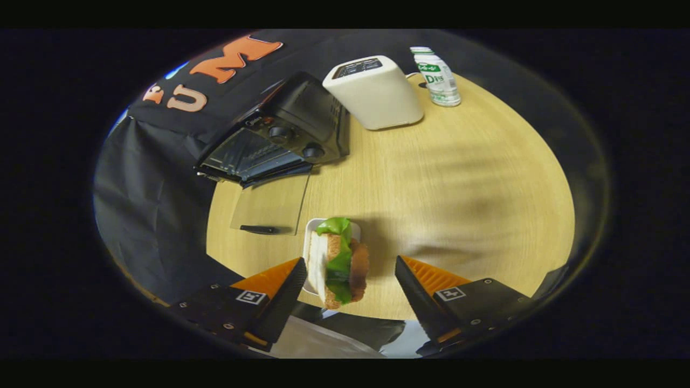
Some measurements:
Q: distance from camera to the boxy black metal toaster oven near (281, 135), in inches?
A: The boxy black metal toaster oven near (281, 135) sits about 8.3 inches away.
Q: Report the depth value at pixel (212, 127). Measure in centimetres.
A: 74.0 centimetres, roughly.
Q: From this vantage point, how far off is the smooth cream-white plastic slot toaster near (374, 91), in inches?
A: Looks like 8.3 inches.
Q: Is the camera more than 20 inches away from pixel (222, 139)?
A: no
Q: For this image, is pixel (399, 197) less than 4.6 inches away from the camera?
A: no
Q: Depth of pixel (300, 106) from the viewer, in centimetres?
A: 22.3 centimetres or so.
